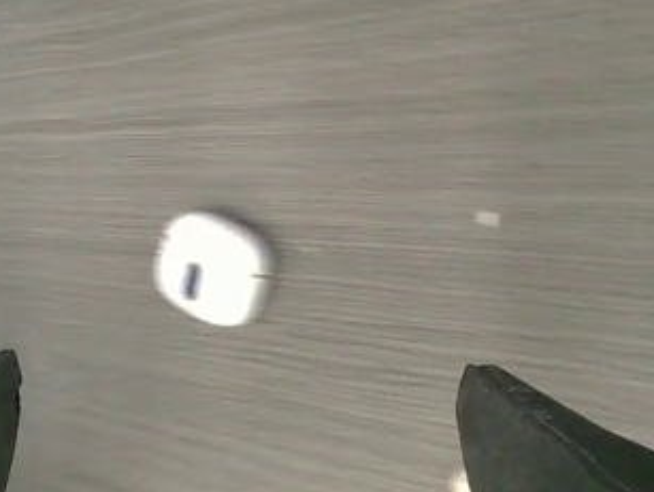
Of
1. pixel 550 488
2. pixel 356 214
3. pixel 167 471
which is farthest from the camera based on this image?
pixel 167 471

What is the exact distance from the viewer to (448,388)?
32.3cm

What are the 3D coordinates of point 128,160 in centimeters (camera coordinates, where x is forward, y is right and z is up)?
(41.7, -10.0, 4.3)

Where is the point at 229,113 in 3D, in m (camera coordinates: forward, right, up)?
(0.380, -0.045, 0.060)

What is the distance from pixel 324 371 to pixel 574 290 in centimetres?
11.0

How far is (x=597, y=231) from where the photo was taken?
0.960ft

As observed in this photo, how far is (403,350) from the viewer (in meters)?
0.334

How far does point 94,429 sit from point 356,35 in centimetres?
24.6

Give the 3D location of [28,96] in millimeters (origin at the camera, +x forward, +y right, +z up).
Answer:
(460, -168, 84)

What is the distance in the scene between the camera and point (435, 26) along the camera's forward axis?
0.325m

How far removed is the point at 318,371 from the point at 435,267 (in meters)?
0.071

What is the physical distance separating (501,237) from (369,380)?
0.080 m

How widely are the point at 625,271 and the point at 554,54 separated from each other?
0.079 meters

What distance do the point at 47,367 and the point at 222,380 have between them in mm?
129

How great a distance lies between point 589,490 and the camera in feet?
0.315

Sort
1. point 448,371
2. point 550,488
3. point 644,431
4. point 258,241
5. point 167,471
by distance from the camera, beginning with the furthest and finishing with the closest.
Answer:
point 167,471, point 258,241, point 448,371, point 644,431, point 550,488

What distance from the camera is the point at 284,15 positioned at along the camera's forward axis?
1.192 feet

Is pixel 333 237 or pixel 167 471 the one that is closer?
pixel 333 237

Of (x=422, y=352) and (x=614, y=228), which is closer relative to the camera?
(x=614, y=228)

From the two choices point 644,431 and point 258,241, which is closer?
point 644,431

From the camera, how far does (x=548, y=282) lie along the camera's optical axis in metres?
0.302

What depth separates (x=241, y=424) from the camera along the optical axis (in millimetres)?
379

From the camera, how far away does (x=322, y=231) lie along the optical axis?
353 mm
